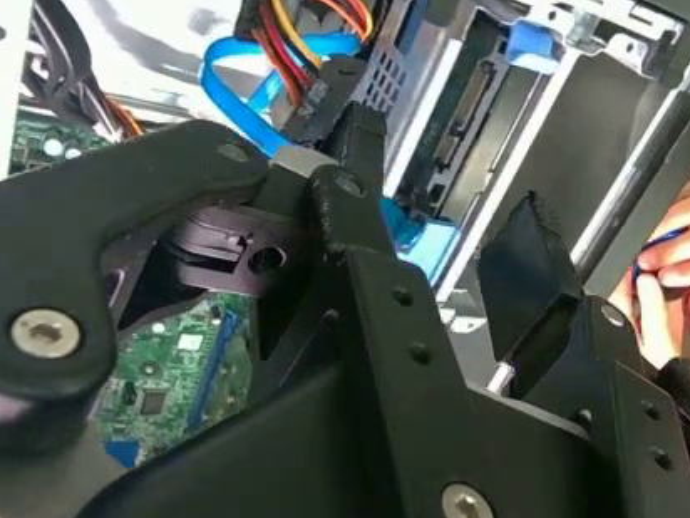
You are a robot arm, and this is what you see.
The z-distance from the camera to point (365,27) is 9.9 inches.
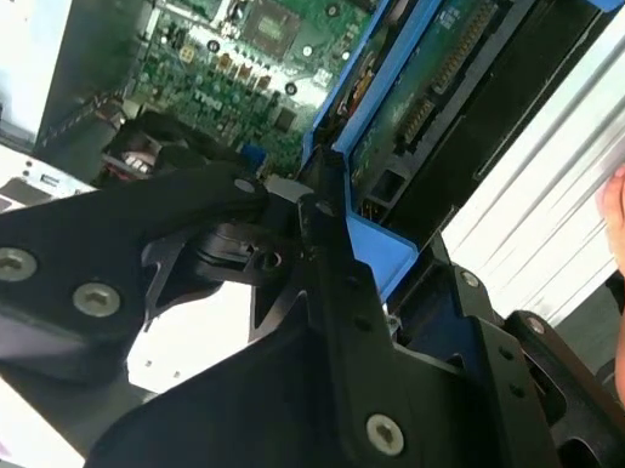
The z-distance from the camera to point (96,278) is 2.8 inches.
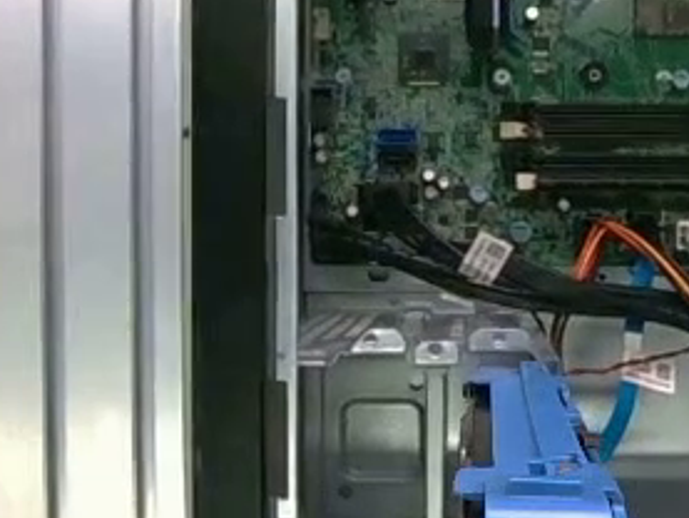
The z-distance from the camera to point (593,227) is 15.0 inches.
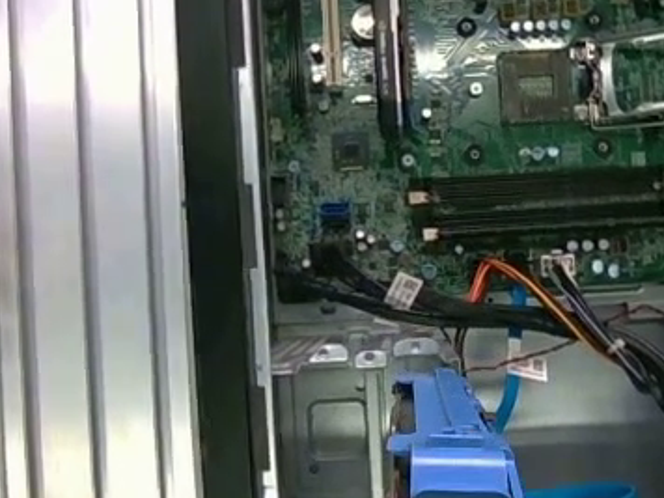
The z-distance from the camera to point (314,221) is 17.0 inches.
